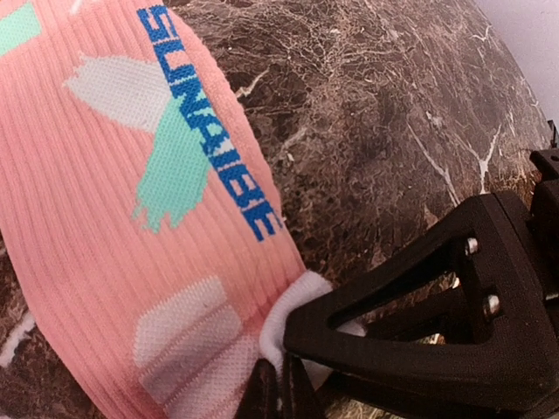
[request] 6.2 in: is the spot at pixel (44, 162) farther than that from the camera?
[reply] no
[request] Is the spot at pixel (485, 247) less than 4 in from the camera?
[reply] yes
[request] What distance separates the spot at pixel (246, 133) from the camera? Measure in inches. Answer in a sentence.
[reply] From the viewpoint of this photo, the spot at pixel (246, 133) is 4.5 in away.
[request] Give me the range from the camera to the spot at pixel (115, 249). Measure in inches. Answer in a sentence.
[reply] From where the picture was taken, the spot at pixel (115, 249) is about 3.4 in away.
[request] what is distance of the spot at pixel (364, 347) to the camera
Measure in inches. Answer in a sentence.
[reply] From where the picture was taken, the spot at pixel (364, 347) is about 2.9 in away.
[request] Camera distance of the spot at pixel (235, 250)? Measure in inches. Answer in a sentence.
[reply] The range from the camera to the spot at pixel (235, 250) is 4.0 in.
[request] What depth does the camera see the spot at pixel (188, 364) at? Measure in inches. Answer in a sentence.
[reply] The image puts the spot at pixel (188, 364) at a depth of 3.4 in.
